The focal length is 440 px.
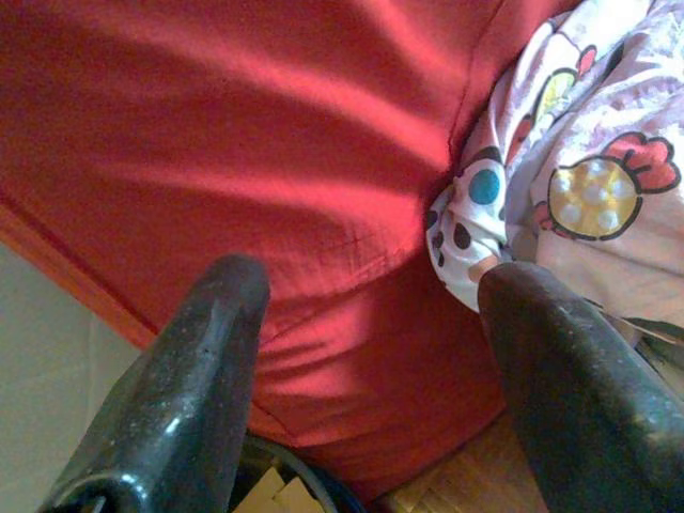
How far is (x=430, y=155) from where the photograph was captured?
298 mm

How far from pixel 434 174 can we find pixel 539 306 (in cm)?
25.7

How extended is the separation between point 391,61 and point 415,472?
0.58m

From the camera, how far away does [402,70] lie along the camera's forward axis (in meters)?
0.21

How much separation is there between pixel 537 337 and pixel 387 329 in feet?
1.01

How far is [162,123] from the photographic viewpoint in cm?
14.4

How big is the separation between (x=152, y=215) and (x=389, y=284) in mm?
212

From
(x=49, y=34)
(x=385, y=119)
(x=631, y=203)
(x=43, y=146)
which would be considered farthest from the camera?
(x=631, y=203)

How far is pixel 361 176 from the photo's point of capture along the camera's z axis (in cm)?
24.0

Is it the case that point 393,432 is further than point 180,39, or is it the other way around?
point 393,432

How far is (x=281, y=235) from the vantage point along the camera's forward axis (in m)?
0.22

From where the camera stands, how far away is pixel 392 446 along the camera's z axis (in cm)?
53.0

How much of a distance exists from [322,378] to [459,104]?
24.7cm

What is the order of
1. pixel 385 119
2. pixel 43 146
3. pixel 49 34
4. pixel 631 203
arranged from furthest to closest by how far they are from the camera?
pixel 631 203 > pixel 385 119 > pixel 43 146 > pixel 49 34

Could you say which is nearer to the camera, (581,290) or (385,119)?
(385,119)

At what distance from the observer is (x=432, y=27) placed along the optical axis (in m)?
0.21

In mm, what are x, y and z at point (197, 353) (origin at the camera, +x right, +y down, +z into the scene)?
(-21, 14, 64)

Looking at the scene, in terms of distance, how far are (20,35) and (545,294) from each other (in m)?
0.14

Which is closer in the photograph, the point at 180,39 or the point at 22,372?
the point at 180,39

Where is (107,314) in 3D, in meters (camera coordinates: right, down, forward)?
(-0.118, 0.029, 0.217)

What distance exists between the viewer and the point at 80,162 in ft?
0.47

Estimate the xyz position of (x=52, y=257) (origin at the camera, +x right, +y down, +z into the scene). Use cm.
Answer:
(-11.8, -0.1, 17.6)

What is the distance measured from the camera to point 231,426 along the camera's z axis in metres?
0.07
